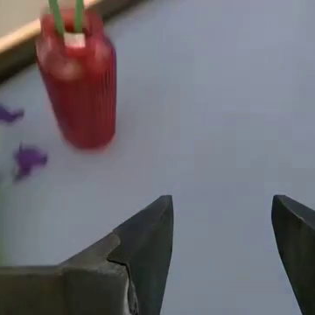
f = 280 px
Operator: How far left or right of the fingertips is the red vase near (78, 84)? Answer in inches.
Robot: 3.5 inches to the left
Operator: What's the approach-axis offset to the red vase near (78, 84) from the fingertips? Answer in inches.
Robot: 3.6 inches
